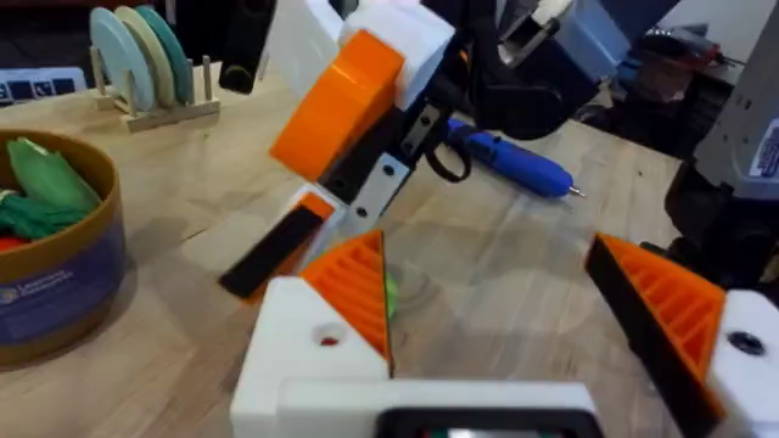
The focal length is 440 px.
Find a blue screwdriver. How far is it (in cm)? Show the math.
Position in the image: (517, 164)
Opposite edges: (506, 178), (521, 149)
Apparent size = sqrt((521 - 506)^2 + (178 - 149)^2) = 33 px
Physical size: about 4.4 cm
Distance from the camera = focal length * physical size / apparent size = 440 * 4.4 / 33 = 58.7 cm
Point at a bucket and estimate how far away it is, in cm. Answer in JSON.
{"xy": [63, 271], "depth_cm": 25.2}
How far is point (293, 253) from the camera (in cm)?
22.9
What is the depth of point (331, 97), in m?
0.158
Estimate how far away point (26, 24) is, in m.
2.673
